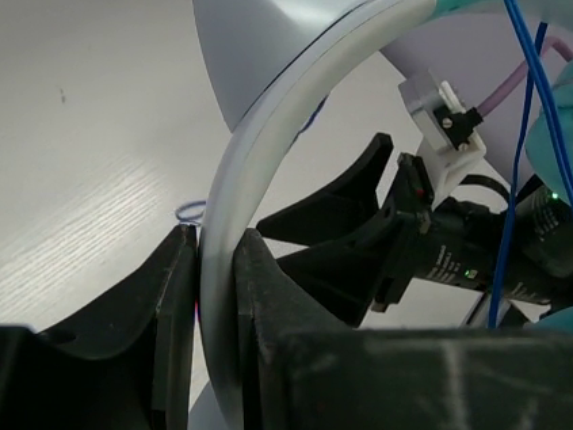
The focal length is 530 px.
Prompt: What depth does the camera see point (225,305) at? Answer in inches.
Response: about 4.9 in

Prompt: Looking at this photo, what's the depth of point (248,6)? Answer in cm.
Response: about 12.7 cm

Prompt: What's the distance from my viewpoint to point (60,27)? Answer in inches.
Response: about 23.4 in

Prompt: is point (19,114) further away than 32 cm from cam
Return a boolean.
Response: true

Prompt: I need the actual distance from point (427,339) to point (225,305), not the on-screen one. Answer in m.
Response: about 0.094 m

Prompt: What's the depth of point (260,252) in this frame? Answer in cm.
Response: about 12.0 cm

